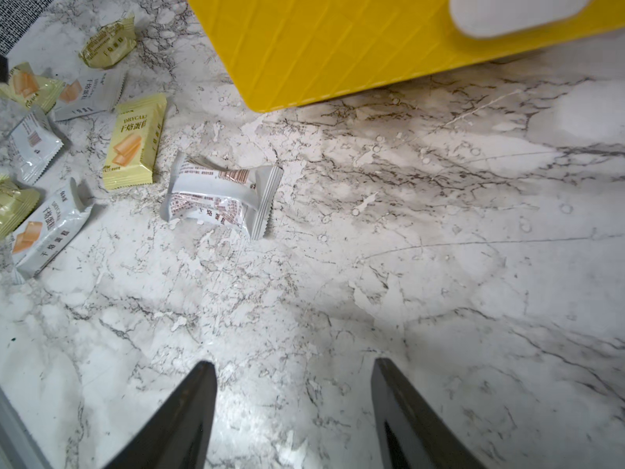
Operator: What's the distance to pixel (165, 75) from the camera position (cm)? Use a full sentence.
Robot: Pixel (165, 75) appears at a camera distance of 28 cm.
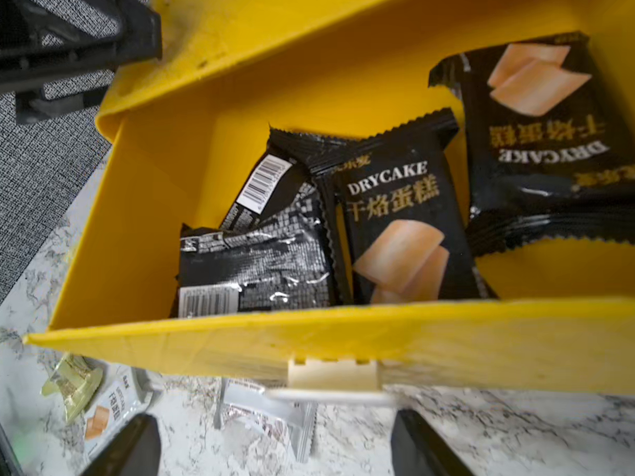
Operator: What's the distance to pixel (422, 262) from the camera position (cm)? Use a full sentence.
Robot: Pixel (422, 262) appears at a camera distance of 11 cm.
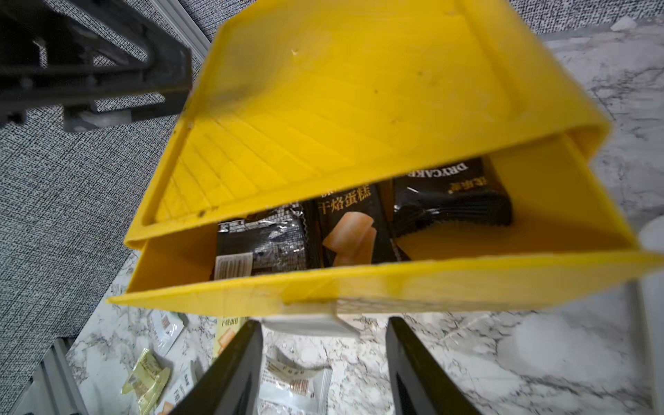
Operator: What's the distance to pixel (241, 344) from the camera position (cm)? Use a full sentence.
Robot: Pixel (241, 344) appears at a camera distance of 8 cm.
